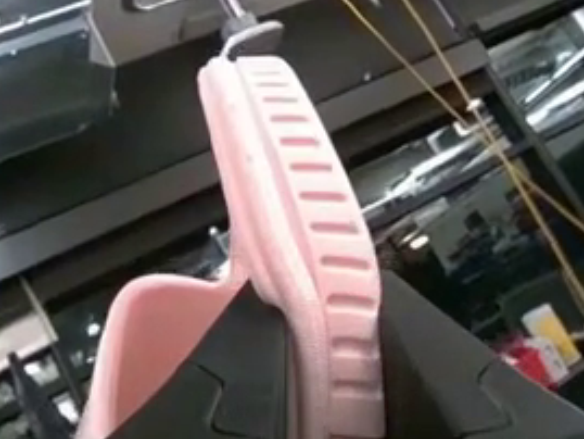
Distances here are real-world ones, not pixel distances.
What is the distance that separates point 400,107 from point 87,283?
2176 mm

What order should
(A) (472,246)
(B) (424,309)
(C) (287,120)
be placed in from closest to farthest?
(B) (424,309), (C) (287,120), (A) (472,246)

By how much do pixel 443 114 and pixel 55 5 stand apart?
8.565 feet

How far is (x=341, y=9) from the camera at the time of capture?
4548mm

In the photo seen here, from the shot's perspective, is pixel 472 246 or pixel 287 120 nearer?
pixel 287 120

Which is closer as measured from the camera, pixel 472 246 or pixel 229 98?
pixel 229 98

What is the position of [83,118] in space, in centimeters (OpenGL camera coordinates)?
(-112.0, 54.3, -370.3)

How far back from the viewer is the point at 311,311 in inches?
3.52

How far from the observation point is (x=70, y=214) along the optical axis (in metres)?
3.83

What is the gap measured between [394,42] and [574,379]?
2.59 metres

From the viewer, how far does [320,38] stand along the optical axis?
4.47 meters

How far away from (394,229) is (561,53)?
1.71 metres

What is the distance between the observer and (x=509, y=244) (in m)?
4.29

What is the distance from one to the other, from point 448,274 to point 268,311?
4213mm

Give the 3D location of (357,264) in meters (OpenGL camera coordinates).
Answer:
(0.009, -0.006, -0.096)

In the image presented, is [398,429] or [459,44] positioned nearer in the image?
[398,429]

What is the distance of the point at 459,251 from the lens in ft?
13.91

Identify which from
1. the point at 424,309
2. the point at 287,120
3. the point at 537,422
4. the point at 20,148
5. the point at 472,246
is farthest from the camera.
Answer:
the point at 472,246

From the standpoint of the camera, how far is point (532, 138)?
4.47 m

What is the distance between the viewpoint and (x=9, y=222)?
373.3cm

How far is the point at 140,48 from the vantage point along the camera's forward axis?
4.03 metres

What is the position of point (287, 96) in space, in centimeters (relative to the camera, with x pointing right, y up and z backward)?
(-0.1, 2.1, -11.9)

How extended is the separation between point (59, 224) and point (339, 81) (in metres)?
1.91
